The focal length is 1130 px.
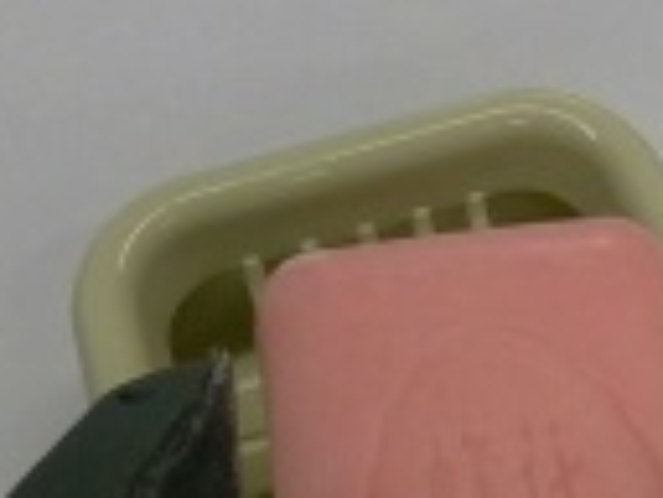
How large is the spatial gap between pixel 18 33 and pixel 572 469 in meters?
0.156

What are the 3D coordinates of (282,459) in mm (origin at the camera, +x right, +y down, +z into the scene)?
(-5, 23, 125)

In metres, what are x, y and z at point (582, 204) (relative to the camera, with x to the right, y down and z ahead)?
(0.038, -0.007, 0.167)

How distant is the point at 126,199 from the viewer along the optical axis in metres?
0.206

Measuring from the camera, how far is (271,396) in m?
0.131

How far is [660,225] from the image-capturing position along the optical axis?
0.155 metres

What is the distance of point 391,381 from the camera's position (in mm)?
125

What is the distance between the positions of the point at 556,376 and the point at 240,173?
0.201 feet

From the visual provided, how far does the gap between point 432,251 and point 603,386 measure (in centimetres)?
2.7

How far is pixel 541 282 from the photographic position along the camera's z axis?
130mm

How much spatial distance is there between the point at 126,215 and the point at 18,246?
4.8 centimetres

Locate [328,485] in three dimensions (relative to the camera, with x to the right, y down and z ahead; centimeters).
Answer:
(0.0, 2.5, 12.0)

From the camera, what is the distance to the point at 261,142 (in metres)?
0.210

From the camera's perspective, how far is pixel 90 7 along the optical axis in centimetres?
23.2

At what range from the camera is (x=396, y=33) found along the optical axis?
0.731ft

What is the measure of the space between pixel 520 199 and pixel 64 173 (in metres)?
0.085

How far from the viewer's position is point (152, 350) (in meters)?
0.156
